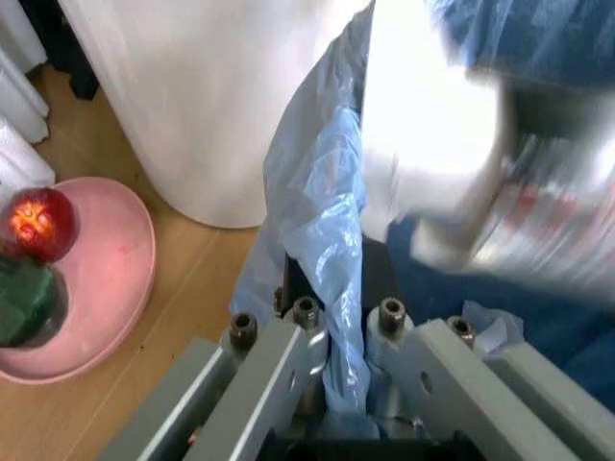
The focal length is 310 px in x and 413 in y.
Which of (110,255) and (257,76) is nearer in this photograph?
(257,76)

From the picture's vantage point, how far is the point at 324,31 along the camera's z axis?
27.0 centimetres

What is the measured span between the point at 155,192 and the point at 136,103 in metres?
0.17

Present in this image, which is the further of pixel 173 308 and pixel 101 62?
pixel 173 308

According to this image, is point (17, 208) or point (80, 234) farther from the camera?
point (80, 234)

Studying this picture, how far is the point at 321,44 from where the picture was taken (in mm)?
280

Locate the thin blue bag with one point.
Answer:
[332, 240]

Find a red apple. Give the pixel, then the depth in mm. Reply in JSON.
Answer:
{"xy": [39, 222], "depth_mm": 358}

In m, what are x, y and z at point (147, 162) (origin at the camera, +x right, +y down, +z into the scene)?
(-0.206, -0.068, 0.402)

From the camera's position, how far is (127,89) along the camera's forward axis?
30.4cm

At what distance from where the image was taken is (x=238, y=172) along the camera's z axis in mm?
366

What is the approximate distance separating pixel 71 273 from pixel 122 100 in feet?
0.67

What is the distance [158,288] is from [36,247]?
0.14 meters

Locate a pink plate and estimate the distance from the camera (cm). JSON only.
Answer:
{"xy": [106, 279], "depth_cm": 40.5}

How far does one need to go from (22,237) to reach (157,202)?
6.13 inches

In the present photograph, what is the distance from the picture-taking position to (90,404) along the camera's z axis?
0.36 metres

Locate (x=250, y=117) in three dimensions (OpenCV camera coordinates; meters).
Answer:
(-0.054, -0.086, 0.309)

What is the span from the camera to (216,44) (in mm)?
247

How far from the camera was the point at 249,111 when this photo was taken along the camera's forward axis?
0.30 m

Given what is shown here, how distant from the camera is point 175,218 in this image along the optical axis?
17.96 inches
